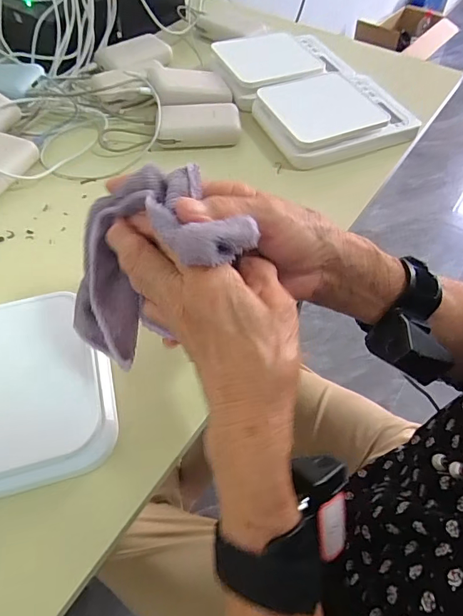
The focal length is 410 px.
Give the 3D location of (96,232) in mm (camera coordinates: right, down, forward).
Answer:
(-92, -52, 283)

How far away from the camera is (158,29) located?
648 millimetres

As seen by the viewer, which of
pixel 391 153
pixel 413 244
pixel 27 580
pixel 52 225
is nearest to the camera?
pixel 27 580

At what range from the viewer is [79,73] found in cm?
58.5

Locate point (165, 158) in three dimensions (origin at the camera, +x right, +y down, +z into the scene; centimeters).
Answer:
(-8.0, -18.1, 50.0)

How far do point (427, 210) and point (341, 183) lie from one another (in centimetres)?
125.9

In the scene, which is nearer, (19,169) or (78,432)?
(78,432)

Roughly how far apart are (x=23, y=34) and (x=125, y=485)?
1.985 ft

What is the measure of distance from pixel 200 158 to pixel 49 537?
41.4 cm

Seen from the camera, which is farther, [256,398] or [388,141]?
[388,141]

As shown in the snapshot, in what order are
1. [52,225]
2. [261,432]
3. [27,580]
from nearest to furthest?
[261,432] → [27,580] → [52,225]

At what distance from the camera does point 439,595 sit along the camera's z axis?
8.09 inches

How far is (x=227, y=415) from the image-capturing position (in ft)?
0.705

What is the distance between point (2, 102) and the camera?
500mm

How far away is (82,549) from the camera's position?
0.277m

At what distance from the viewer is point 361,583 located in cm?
29.1

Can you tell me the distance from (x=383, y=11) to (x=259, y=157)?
1985 mm

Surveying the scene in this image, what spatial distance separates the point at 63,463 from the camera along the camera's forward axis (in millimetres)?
280

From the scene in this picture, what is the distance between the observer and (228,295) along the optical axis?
22.0 cm

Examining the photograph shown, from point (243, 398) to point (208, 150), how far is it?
37.9 cm

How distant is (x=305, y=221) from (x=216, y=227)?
0.071 metres

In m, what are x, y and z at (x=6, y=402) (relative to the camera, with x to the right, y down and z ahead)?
(-0.159, 0.067, 0.293)
